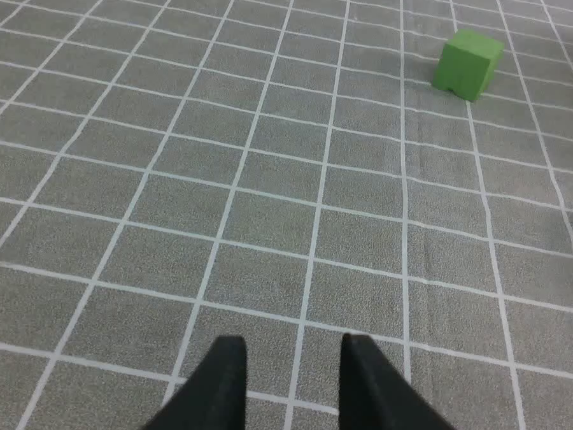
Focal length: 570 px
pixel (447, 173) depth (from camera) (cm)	36
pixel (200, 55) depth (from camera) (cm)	42
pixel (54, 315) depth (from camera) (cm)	25
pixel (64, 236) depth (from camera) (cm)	28
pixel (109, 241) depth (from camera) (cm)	28
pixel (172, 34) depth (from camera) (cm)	44
